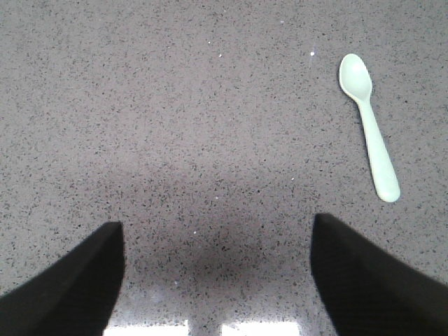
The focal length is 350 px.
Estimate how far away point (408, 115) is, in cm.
36.8
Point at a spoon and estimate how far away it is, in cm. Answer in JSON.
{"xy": [355, 80], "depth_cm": 36.8}
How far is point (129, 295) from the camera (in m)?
0.301
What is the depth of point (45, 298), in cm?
7.2
